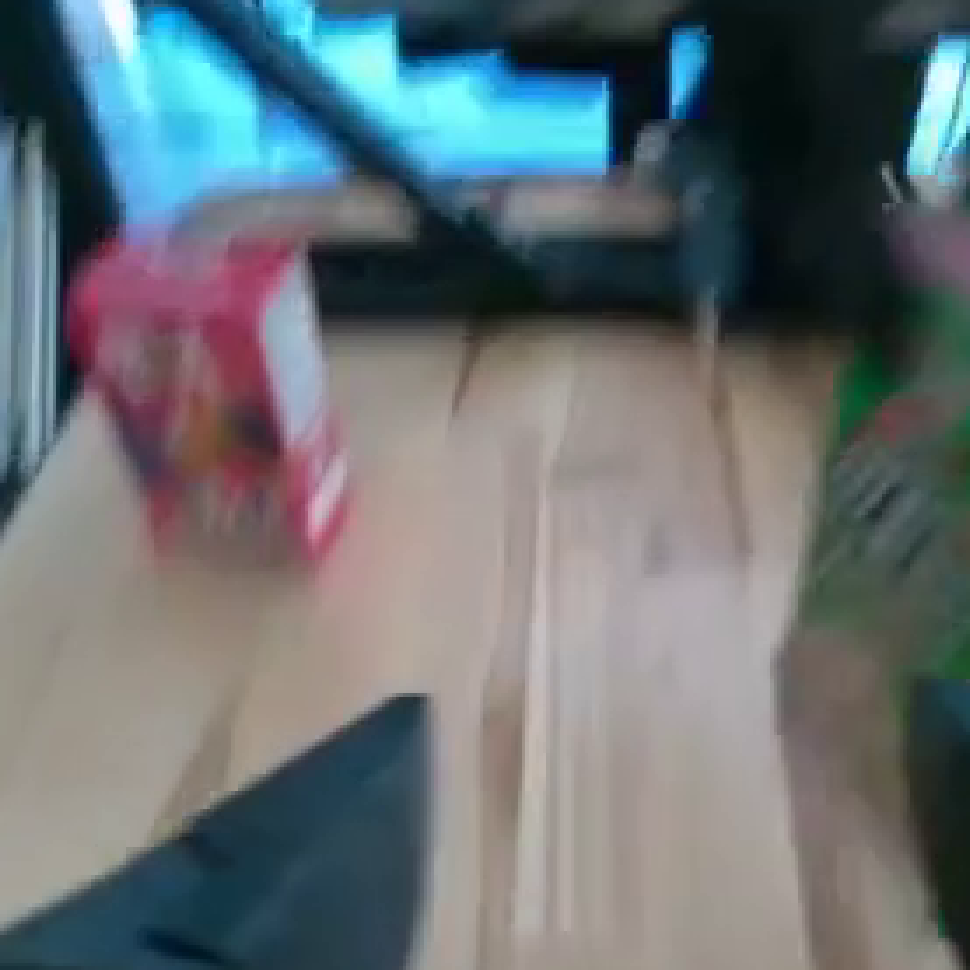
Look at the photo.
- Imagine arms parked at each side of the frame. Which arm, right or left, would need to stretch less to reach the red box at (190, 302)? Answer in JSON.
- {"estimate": "left"}
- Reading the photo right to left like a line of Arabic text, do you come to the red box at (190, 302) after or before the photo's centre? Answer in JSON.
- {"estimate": "after"}
